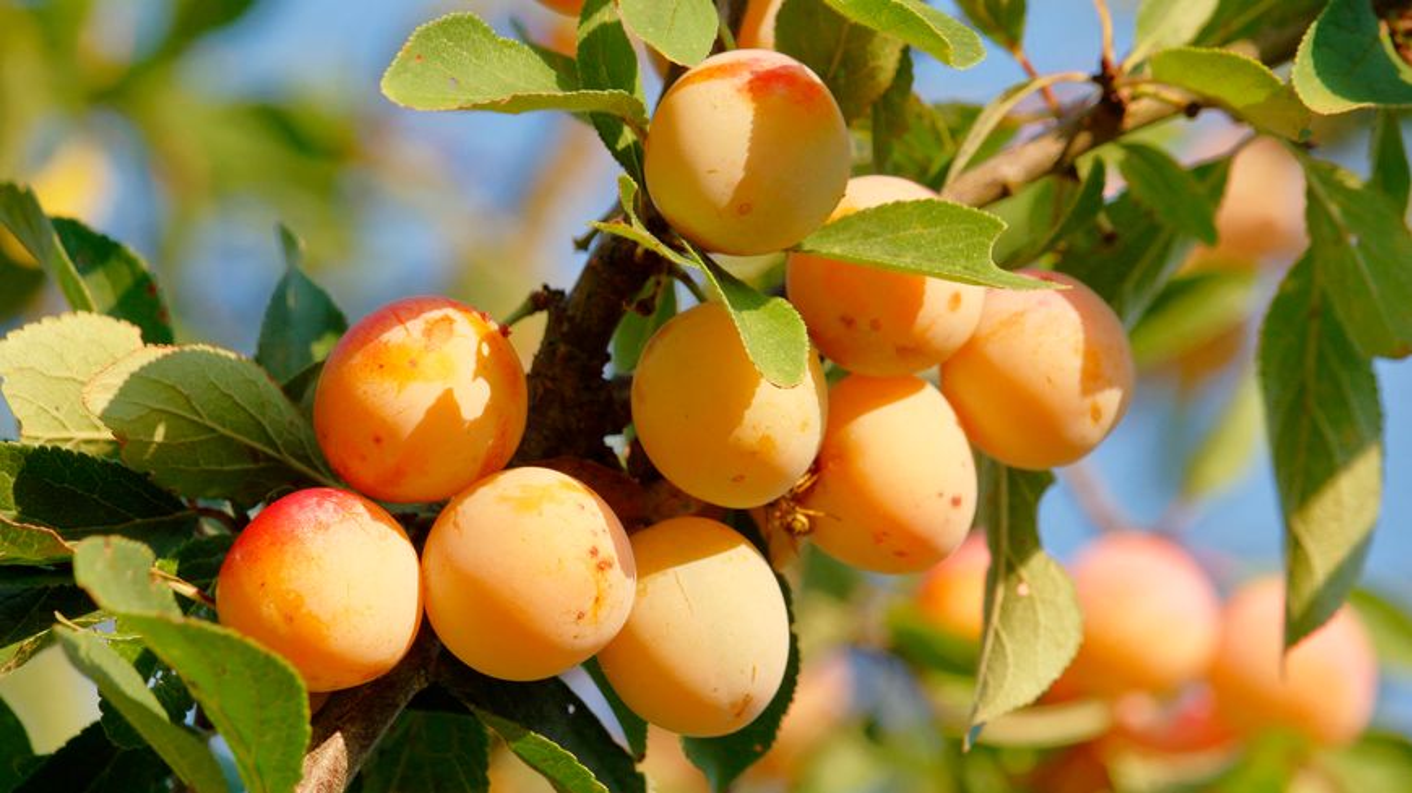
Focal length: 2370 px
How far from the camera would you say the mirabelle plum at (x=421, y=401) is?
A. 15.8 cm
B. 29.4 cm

B

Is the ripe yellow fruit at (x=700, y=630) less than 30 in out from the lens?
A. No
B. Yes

B

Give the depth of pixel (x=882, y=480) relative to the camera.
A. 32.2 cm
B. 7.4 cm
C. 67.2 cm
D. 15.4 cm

A

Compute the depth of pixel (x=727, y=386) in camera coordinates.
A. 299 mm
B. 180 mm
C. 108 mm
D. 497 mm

A

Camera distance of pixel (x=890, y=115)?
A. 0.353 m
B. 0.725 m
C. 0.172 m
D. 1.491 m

A

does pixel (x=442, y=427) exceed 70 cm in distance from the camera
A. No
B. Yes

A

